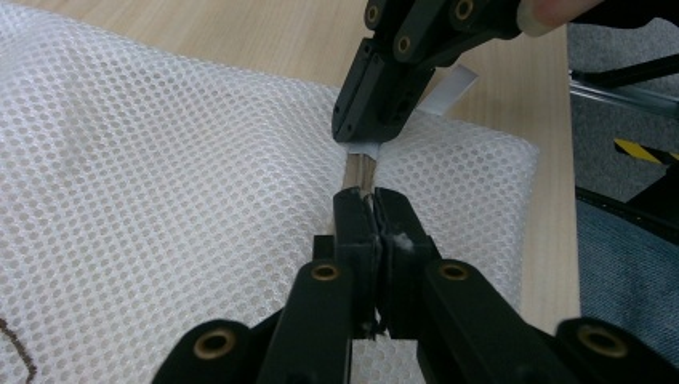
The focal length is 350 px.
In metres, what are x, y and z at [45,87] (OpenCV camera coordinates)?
(-0.117, -0.042, 0.138)

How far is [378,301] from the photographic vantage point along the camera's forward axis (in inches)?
3.12

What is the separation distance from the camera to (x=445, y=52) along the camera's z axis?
103 millimetres

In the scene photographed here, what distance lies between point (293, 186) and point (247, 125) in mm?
35

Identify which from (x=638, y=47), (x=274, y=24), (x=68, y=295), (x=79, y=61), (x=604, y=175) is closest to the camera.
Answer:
(x=68, y=295)

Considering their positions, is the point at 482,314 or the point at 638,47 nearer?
the point at 482,314

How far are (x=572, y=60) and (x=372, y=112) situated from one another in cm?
127.5

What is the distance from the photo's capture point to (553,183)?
15.5 centimetres

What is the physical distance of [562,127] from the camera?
0.169 meters

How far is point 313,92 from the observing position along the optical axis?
0.510 ft

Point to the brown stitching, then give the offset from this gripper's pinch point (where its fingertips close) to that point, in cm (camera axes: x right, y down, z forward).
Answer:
(21, 351), offset (-10.8, 4.2, -0.7)

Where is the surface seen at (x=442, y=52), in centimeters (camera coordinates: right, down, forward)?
(3.0, -4.2, 10.2)

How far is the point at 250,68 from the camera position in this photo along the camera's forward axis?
16.5 cm

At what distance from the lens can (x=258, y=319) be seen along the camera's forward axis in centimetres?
11.4

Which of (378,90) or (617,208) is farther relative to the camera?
(617,208)

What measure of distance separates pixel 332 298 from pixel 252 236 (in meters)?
0.072

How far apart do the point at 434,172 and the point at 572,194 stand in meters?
0.067

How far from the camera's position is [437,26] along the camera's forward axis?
9.6 cm
